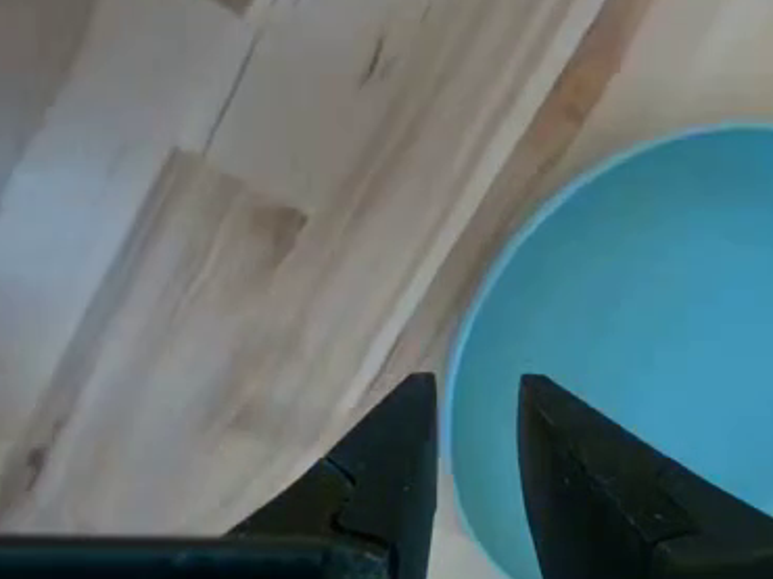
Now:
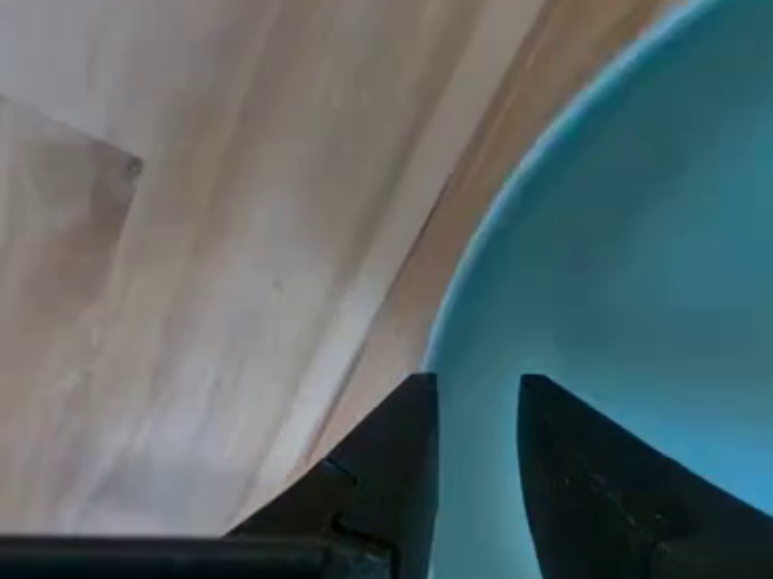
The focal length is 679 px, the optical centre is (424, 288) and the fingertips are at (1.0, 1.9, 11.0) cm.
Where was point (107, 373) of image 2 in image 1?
[257, 345]
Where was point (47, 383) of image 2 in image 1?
[219, 350]
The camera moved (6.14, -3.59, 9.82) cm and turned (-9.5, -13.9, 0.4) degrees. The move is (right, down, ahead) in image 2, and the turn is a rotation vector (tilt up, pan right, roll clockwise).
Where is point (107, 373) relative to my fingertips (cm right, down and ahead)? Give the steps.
Same point in image 1: (257, 345)
Lens distortion: small
Without the rotation = (257, 345) rotated by (9.5, 13.9, -0.4) degrees = (425, 232)
Parallax in x = 425 - 107 = 318 px
Pixels from centre = 425 - 424 = 1 px
Depth = (focal length * move right - pixels from centre * move ahead) / parallax = (679 * 6.14 - 1 * 9.82) / 318 = (4169.06 - 9.82) / 318 = 4159.24 / 318 = 13.1 cm
Right of the camera = (x - centre x) * depth / focal length = (107 - 424) * 13.1 / 679 = -6.1 cm
Down from the camera = (y - centre y) * depth / focal length = (373 - 288) * 13.1 / 679 = 1.6 cm
From the fingertips = (right, down, depth) - fingertips = (-6.1, 1.6, 13.1) - (1.0, 1.9, 11.0) = (-7.1, -0.3, 2.1) cm
Would the fingertips close on that exact spot? no
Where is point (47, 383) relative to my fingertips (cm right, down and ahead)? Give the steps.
Same point in image 1: (219, 350)
Lens distortion: small
Without the rotation = (219, 350) rotated by (9.5, 13.9, -0.4) degrees = (390, 237)
Parallax in x = 390 - 47 = 343 px
Pixels from centre = 390 - 424 = -34 px
Depth = (focal length * move right - pixels from centre * move ahead) / parallax = (679 * 6.14 - (-34) * 9.82) / 343 = (4169.06 - (-333.88)) / 343 = 4502.94 / 343 = 13.1 cm
Right of the camera = (x - centre x) * depth / focal length = (47 - 424) * 13.1 / 679 = -7.3 cm
Down from the camera = (y - centre y) * depth / focal length = (383 - 288) * 13.1 / 679 = 1.8 cm
From the fingertips = (right, down, depth) - fingertips = (-7.3, 1.8, 13.1) - (1.0, 1.9, 11.0) = (-8.3, -0.1, 2.1) cm
Would the fingertips close on that exact spot? no
